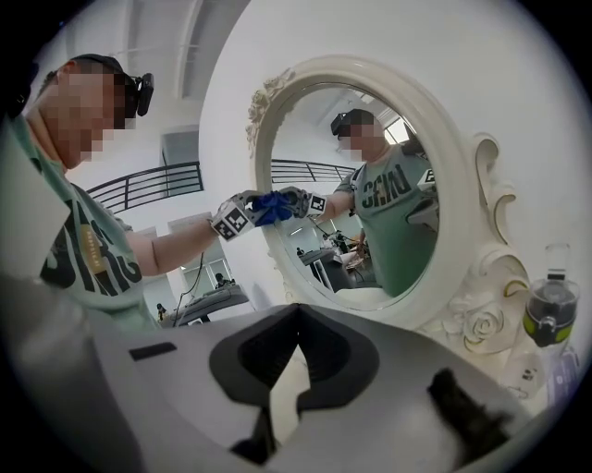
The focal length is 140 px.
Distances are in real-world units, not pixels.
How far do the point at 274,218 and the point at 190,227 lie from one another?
265 mm

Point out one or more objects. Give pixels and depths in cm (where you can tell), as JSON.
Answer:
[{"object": "green band", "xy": [531, 327]}, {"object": "cloth", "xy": [273, 206], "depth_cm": 44.5}]

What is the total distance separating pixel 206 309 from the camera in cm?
58.9

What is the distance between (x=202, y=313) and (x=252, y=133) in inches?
31.45

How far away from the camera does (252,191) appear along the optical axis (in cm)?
41.0

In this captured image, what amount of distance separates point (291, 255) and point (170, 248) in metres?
0.372

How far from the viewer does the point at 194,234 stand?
35.0 cm

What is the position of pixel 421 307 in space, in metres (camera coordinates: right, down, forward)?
(0.185, 0.108, 0.155)

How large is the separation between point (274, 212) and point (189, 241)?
0.277m

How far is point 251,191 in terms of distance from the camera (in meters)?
0.408

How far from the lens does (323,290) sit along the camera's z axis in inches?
15.32

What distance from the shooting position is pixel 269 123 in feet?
1.096

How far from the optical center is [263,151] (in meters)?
0.398

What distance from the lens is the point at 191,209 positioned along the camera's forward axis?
2.138 m

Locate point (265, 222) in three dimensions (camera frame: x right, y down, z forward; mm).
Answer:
(-110, -45, 453)
